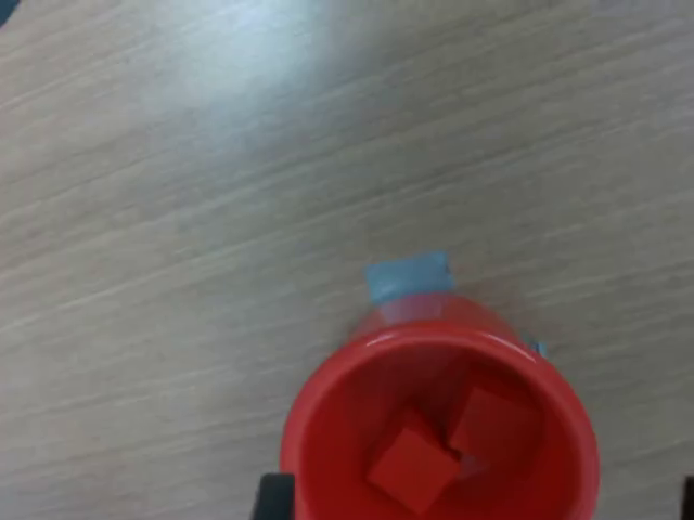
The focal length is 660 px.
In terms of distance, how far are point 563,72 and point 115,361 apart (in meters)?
0.215

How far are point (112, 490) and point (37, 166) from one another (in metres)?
0.145

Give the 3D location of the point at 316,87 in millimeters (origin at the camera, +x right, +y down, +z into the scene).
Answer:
(-11, -67, 255)

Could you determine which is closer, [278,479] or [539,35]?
[278,479]

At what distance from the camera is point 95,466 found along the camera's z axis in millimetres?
298

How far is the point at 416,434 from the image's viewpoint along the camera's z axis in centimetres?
24.6

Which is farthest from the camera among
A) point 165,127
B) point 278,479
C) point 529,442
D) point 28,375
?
point 28,375

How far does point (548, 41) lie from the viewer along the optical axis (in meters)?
0.243

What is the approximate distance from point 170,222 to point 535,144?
5.78 inches

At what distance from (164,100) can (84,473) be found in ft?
0.554

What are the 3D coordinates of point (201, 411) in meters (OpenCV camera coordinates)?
(-0.062, 0.064, 0.287)

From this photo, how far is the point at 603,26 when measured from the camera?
0.787 feet

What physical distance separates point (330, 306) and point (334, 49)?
0.330 ft

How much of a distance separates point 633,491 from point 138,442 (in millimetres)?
210

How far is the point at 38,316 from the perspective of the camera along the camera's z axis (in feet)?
0.938

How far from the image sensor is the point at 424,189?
258 millimetres

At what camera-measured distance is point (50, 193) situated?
27.4cm

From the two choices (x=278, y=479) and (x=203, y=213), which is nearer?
(x=278, y=479)

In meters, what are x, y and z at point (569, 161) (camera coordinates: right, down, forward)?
(0.084, -0.038, 0.250)

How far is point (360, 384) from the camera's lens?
267 millimetres

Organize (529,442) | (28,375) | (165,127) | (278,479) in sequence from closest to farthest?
(278,479) < (529,442) < (165,127) < (28,375)

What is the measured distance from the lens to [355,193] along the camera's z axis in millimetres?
261

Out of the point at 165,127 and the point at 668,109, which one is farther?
the point at 165,127
